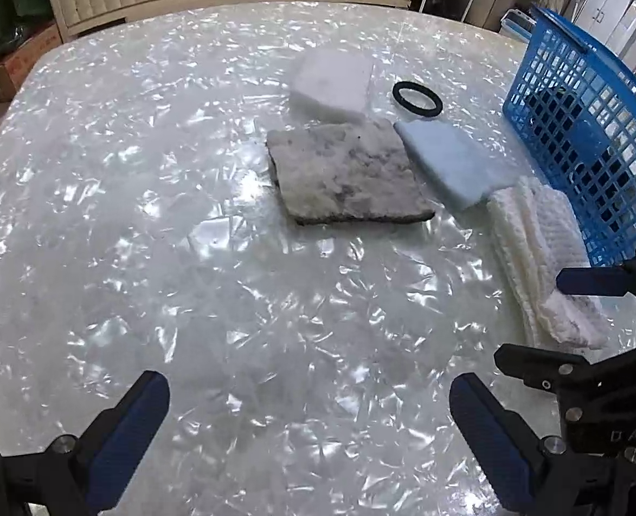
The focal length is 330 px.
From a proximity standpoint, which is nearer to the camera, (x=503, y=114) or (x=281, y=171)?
(x=281, y=171)

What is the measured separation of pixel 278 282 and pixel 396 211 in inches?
3.15

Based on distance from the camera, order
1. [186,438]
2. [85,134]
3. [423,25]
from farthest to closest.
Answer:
[423,25], [85,134], [186,438]

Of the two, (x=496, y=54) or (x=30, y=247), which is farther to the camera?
(x=496, y=54)

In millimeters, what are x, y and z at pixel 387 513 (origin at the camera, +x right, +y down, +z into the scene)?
(35, 124, 124)

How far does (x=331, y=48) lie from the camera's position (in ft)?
0.960

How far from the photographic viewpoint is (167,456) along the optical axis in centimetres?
12.3

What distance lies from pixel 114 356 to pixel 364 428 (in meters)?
0.130

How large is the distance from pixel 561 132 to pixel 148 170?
322 mm

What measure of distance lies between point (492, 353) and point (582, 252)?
0.104 meters

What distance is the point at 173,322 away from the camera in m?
0.153

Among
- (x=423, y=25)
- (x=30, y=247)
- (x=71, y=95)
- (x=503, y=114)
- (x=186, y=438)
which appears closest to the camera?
(x=186, y=438)

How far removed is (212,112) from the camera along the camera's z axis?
225 millimetres

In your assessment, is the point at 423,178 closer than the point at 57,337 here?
No

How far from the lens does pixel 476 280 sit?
0.190m

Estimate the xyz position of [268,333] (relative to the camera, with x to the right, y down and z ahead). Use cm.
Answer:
(-2.4, 3.7, 15.9)

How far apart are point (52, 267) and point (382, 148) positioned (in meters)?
0.226

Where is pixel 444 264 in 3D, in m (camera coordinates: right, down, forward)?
(0.077, 0.003, 0.192)

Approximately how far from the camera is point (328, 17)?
1.099 ft

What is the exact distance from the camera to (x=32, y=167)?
0.184m

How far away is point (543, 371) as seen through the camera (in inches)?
4.21

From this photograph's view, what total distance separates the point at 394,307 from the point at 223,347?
3.61 inches

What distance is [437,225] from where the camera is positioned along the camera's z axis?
20.4cm
